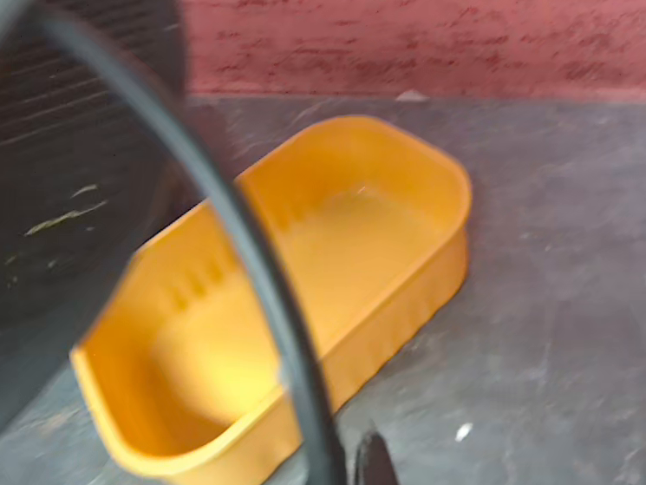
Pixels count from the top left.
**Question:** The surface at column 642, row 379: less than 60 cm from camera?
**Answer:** yes

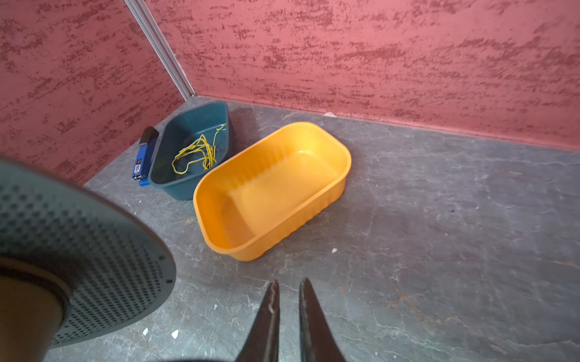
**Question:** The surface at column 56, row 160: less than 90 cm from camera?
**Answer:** yes

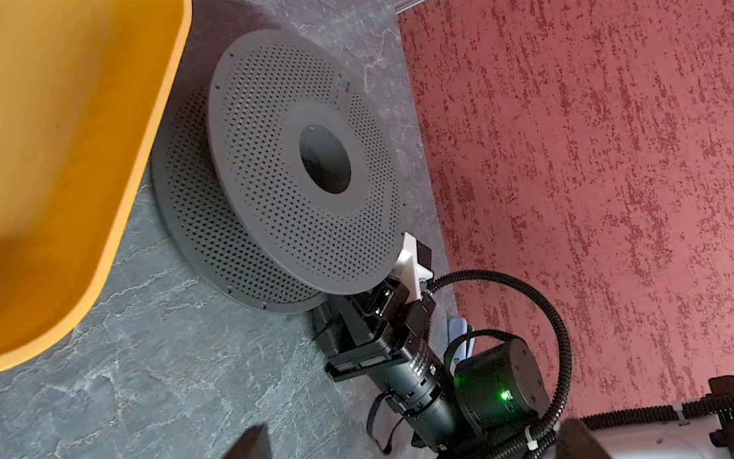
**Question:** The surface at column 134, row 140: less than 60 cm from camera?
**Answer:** yes

